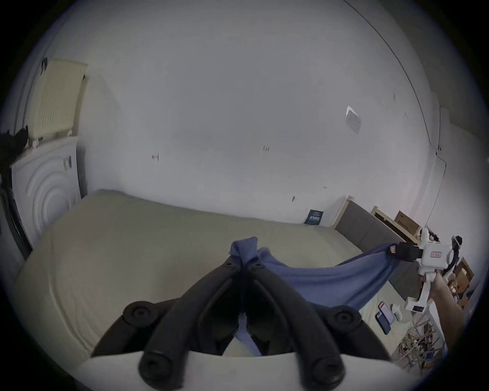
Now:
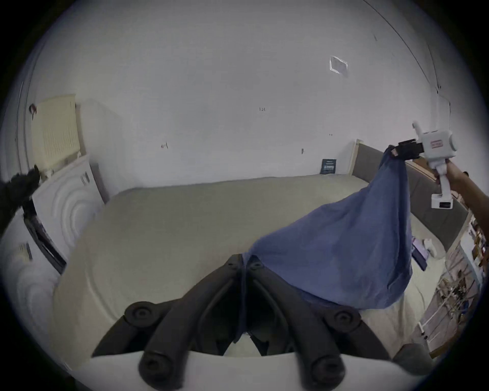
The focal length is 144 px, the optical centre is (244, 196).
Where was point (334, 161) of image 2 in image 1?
[321, 213]
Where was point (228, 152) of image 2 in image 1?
[219, 184]
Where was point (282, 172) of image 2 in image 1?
[268, 216]
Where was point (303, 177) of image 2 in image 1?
[288, 224]
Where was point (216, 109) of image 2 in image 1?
[219, 136]
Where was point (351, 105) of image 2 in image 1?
[352, 162]
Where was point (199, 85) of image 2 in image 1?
[211, 104]
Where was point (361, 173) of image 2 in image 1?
[344, 229]
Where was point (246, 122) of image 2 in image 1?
[247, 158]
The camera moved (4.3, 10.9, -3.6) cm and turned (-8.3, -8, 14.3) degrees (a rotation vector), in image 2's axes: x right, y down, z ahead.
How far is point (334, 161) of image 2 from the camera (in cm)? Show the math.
Match in image 1: (321, 213)
Lens distortion: too large to triangulate
Depth by eye ≈ 112.0 cm
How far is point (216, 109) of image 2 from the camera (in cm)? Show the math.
Match in image 1: (219, 136)
Lens distortion: too large to triangulate
Depth by eye ≈ 76.4 cm
